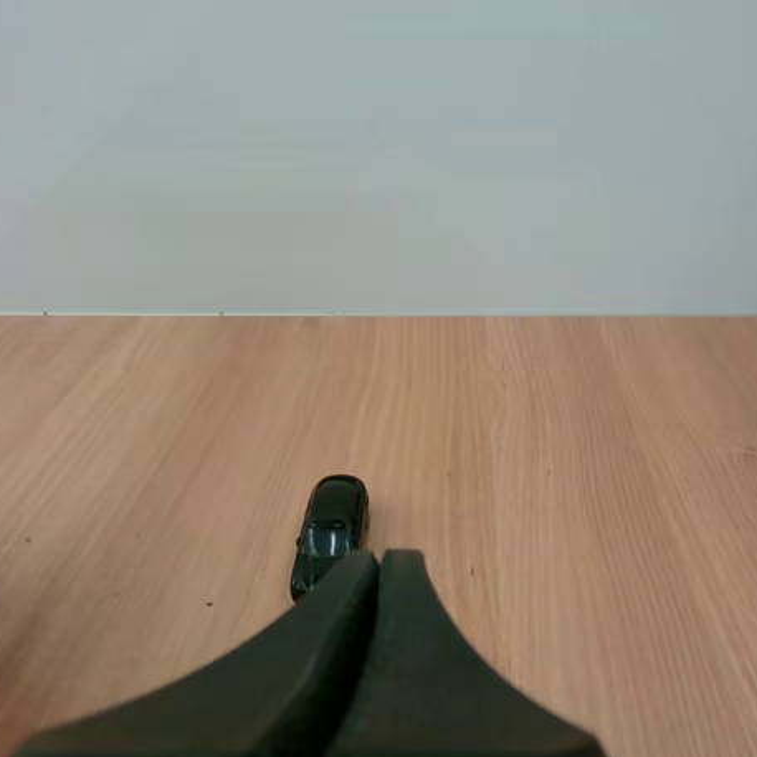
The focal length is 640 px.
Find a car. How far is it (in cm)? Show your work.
Position in the image: (331, 533)
Edge pixels: (299, 533), (363, 545)
Size in pixels = √((363 - 299)² + (545 - 533)²) = 65 px
Real size ≈ 2.8 cm
Distance from the camera = focal length · real size / size in pixels = 640 · 2.8 / 65 = 27.6 cm
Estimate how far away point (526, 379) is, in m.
0.415
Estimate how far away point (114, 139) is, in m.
0.416
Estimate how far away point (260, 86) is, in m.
0.398
